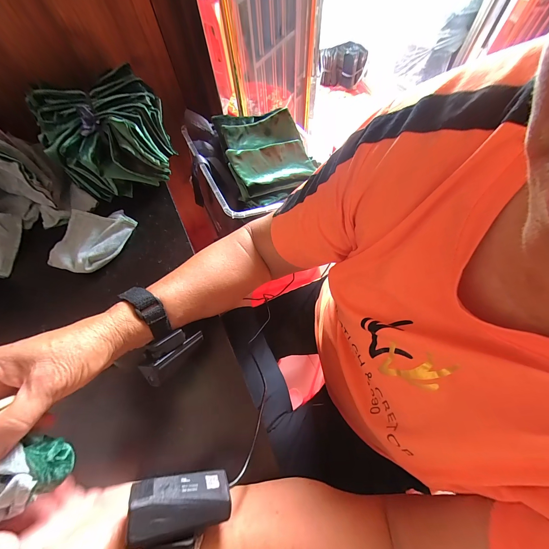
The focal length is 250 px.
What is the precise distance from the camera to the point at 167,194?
17.87 inches

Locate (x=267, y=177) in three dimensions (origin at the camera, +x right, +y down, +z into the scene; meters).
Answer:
(-0.014, -0.179, 0.467)

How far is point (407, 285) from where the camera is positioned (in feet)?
0.71

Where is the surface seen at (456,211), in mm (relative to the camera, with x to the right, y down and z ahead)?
(123, -43, 171)

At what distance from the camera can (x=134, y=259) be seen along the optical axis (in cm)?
39.5

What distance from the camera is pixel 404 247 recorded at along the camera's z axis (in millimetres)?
207

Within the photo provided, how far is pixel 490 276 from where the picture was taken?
0.561 feet

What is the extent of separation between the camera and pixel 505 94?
0.15 m

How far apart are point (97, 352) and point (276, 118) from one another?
55.4 cm

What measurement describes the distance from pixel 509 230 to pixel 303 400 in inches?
37.02

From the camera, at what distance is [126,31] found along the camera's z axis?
1.521 feet

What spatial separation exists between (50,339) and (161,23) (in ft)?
1.94

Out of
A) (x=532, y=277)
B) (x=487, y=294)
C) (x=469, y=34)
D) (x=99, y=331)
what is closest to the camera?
(x=532, y=277)

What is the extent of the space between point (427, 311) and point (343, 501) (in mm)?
194

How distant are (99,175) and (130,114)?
0.10 meters

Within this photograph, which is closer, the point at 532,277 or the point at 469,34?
the point at 532,277

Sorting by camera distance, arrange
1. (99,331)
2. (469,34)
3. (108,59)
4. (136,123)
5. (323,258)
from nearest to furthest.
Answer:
(99,331) < (323,258) < (136,123) < (108,59) < (469,34)

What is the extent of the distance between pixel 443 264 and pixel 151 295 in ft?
0.89

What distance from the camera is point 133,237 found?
1.355 feet

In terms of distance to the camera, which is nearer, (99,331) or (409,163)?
(409,163)

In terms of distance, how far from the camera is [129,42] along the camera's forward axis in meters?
0.48

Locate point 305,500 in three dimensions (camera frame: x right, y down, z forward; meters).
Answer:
(0.028, 0.206, 0.231)

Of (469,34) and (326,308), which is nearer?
(326,308)
